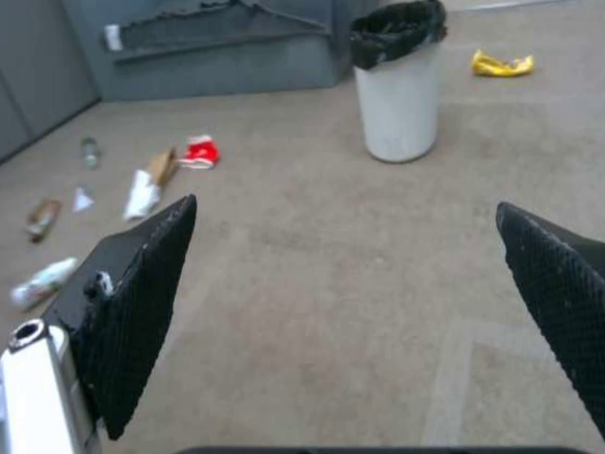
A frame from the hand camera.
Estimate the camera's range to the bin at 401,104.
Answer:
about 887 millimeters
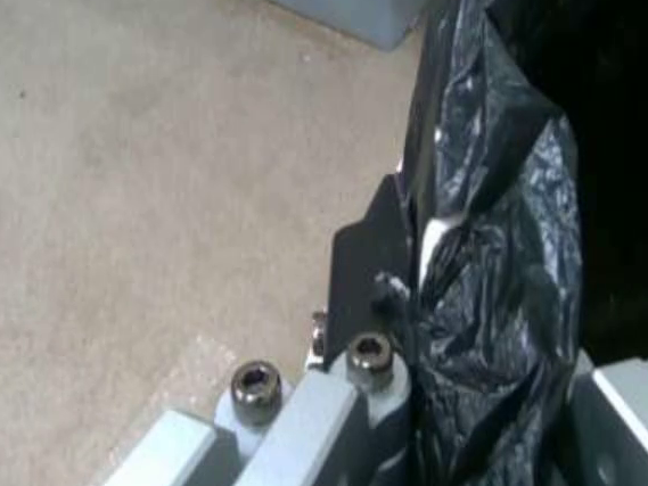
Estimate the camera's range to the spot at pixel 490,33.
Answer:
about 115 millimeters
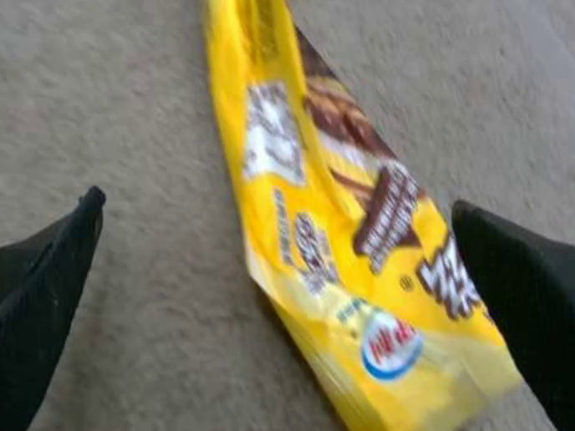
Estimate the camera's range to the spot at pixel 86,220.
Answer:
about 104 millimeters
